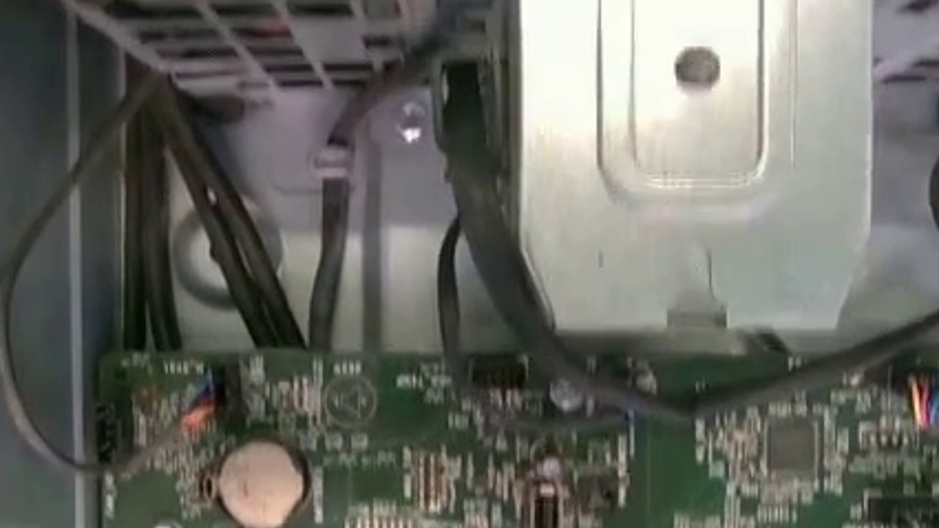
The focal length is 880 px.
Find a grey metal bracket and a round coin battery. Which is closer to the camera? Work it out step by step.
Grey metal bracket: at (694, 113), depth ≈ 12.0 cm
Round coin battery: at (259, 484), depth ≈ 20.1 cm
Depths: 12.0 < 20.1
Answer: grey metal bracket
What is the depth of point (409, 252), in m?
0.218
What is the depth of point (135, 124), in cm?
21.7
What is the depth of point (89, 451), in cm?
20.3
